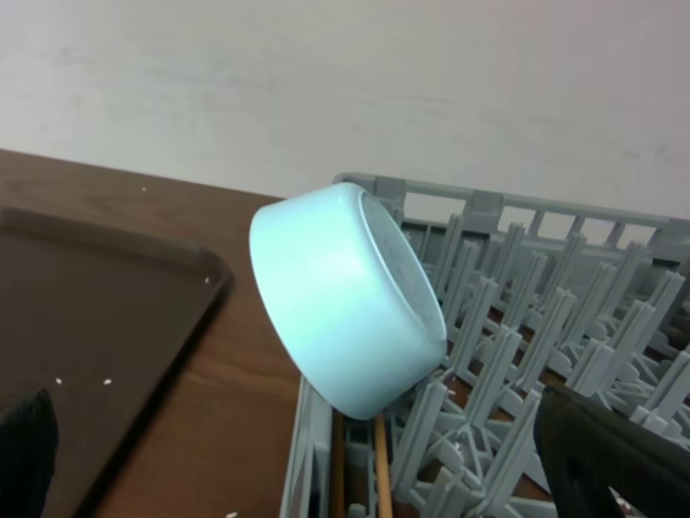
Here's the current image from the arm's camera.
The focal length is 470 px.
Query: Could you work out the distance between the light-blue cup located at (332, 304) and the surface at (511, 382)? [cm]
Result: Roughly 20.8 centimeters.
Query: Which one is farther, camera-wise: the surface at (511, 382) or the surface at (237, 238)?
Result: The surface at (237, 238).
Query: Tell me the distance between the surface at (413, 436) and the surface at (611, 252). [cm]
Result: Roughly 33.4 centimeters.
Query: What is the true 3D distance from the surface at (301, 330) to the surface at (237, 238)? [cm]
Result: Roughly 34.8 centimeters.
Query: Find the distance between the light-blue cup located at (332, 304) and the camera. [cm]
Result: Roughly 18.8 centimeters.
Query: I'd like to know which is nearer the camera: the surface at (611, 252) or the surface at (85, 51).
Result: The surface at (611, 252).
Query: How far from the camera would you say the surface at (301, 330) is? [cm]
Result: Roughly 18.7 centimeters.
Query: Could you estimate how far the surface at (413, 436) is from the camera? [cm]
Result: Roughly 24.5 centimeters.
